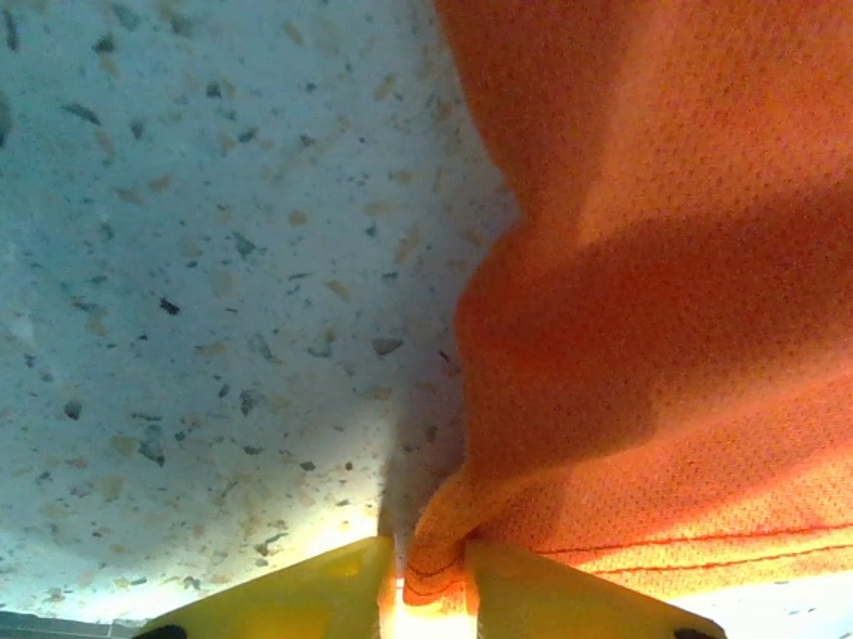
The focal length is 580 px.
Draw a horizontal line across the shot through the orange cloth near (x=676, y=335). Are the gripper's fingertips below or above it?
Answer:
Below.
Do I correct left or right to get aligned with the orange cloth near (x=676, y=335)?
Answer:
Right.
